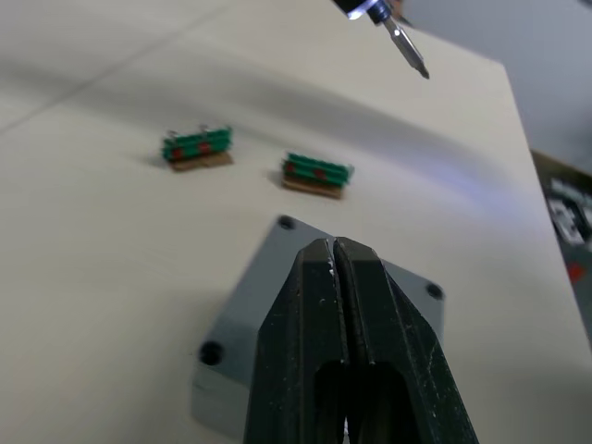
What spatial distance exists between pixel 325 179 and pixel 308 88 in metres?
0.170

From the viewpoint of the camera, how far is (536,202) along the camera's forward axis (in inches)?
13.57

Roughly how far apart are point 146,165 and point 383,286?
21.8 centimetres

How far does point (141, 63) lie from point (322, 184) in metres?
0.215

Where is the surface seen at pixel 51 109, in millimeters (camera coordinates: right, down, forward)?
(-177, -80, 260)

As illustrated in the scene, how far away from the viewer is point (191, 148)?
24.0 cm

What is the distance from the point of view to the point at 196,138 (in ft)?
0.800

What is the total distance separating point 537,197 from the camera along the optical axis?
0.350 metres

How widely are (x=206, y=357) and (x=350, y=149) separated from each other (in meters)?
0.236

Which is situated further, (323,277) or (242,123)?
(242,123)

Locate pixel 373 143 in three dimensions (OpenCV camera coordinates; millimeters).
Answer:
(69, -70, 332)

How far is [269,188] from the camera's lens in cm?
26.4

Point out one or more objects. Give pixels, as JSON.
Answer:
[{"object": "lid", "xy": [268, 289]}]

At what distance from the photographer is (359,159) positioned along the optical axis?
0.308 m

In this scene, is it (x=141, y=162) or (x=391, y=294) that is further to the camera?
(x=141, y=162)

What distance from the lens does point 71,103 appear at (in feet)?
0.885

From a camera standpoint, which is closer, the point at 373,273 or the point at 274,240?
the point at 373,273

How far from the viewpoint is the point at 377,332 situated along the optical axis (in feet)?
0.198
